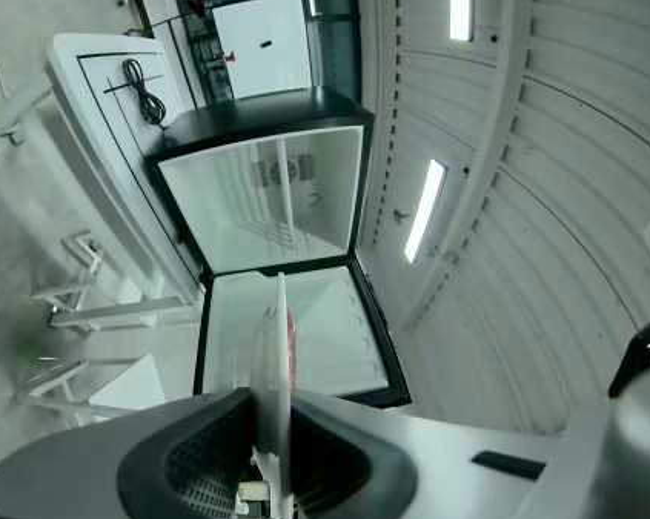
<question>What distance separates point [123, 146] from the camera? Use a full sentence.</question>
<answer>The depth of point [123, 146] is 0.319 metres.</answer>
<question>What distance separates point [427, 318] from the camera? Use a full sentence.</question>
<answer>The depth of point [427, 318] is 3.194 metres.</answer>
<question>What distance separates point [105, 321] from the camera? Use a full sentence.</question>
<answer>The depth of point [105, 321] is 0.595 metres.</answer>
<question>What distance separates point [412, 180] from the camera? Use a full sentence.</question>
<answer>The depth of point [412, 180] is 3.094 metres.</answer>
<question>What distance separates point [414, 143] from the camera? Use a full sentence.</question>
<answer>The depth of point [414, 143] is 2.864 metres.</answer>
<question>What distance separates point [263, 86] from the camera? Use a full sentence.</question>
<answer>The depth of point [263, 86] is 2.303 metres.</answer>
